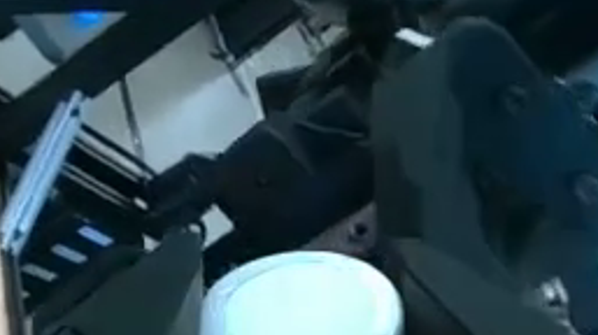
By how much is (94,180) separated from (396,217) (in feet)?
2.267

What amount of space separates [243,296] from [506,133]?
8.5 centimetres

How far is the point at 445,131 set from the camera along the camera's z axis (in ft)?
0.495

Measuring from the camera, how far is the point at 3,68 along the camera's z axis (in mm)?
748

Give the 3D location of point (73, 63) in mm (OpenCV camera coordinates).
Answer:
(-199, -91, 645)

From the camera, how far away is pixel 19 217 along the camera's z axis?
635 mm

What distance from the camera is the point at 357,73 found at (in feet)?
0.778

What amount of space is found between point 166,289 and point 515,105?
0.330 feet

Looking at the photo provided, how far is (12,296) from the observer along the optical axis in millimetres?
601

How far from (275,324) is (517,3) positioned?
11.0 cm

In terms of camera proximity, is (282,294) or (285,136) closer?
(282,294)

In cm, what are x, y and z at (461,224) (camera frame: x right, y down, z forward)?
(2.9, 1.0, 14.0)

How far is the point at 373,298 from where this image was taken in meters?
0.097

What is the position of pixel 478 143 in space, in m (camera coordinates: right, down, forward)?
(0.037, -0.005, 0.161)

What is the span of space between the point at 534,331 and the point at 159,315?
1.49 inches

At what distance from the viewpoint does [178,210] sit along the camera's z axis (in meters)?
0.854

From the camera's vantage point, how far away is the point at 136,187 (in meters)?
0.868

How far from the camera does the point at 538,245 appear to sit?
161mm

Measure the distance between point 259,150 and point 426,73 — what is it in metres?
0.066
